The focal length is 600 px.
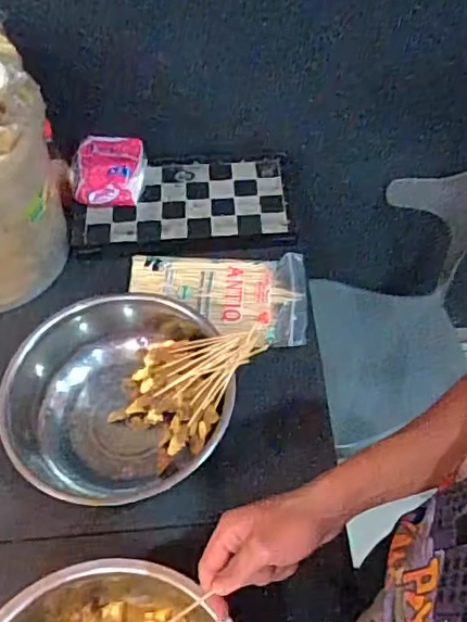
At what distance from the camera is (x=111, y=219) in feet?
3.188

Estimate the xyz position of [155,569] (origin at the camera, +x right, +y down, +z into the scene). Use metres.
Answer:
(-0.081, 0.268, 0.622)

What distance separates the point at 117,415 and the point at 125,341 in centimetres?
10.6

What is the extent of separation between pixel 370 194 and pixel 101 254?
1.666 ft

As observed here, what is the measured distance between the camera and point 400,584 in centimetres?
42.0

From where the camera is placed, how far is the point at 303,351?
2.840 ft

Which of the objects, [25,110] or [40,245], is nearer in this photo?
[25,110]

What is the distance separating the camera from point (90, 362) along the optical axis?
2.766 feet

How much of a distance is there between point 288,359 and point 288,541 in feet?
1.390

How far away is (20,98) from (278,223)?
1.356 feet

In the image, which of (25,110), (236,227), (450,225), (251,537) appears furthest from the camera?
(450,225)

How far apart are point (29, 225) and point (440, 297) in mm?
885

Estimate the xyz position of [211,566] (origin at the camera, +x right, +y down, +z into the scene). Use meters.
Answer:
(-0.018, 0.210, 0.491)

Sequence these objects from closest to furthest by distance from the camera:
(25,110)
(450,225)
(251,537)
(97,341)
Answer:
1. (251,537)
2. (25,110)
3. (97,341)
4. (450,225)

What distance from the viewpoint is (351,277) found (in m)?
1.287

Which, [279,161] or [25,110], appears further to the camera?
[279,161]

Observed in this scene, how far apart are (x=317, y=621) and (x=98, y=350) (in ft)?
1.492

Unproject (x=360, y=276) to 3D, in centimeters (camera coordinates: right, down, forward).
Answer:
(27.0, -7.4, 128.5)

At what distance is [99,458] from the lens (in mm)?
783

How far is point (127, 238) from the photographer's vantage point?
0.959 meters

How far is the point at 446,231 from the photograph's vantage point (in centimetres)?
122.3

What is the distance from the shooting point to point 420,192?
114.4cm
